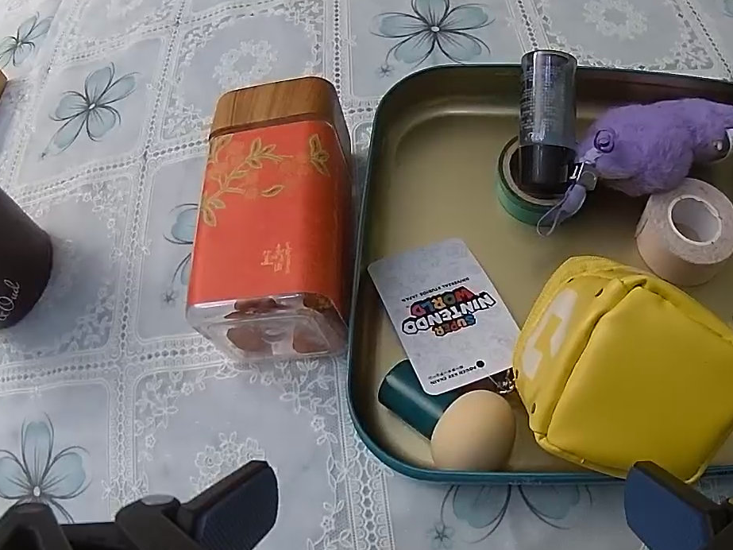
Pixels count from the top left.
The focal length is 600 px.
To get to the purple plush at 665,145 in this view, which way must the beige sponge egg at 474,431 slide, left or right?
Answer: right
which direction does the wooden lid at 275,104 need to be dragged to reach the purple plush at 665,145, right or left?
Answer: right
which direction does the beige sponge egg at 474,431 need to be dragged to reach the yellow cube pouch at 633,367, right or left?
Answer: right
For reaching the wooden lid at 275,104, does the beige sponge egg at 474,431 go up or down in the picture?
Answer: up
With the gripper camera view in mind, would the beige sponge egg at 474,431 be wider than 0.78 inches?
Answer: yes
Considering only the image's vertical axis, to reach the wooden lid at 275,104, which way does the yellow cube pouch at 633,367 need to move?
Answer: up
